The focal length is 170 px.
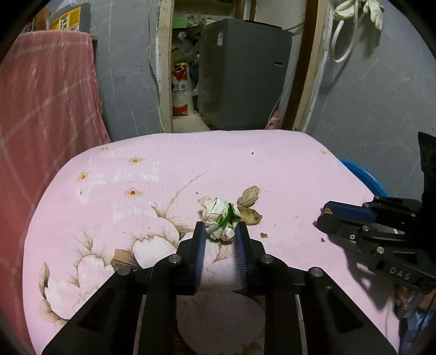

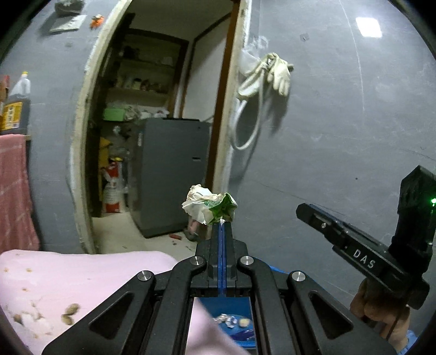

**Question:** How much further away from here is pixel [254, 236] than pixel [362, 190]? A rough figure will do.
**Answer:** 0.44 meters behind.

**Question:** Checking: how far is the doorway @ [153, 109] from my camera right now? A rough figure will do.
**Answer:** Depth: 1.71 meters.

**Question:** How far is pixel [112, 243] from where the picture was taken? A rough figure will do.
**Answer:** Roughly 0.96 meters.

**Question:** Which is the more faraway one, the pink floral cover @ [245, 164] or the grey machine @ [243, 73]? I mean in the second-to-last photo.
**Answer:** The grey machine is the farther one.

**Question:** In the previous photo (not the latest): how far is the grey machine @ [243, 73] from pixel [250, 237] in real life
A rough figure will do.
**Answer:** Best guess: 1.03 meters.

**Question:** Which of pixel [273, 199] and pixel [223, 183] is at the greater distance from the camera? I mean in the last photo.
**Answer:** That would be pixel [223, 183].

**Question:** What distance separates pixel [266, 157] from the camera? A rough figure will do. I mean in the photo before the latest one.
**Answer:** Somewhere near 0.21 meters.

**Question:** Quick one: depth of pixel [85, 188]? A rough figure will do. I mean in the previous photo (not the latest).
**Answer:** Its depth is about 0.14 meters.

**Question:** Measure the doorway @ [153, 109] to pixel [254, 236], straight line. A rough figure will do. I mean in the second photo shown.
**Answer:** It's about 1.73 meters.

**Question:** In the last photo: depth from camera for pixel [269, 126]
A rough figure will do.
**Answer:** Maybe 0.78 meters.

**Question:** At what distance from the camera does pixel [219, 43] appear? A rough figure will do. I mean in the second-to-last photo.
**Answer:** About 0.74 meters from the camera.

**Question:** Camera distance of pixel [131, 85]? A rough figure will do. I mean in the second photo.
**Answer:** Its depth is about 1.45 meters.

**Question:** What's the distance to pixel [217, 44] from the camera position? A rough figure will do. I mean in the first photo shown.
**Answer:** About 0.77 meters from the camera.

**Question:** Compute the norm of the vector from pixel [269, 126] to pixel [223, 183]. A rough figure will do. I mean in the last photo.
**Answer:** About 0.39 meters, straight-line.

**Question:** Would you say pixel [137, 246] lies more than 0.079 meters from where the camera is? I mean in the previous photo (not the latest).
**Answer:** Yes

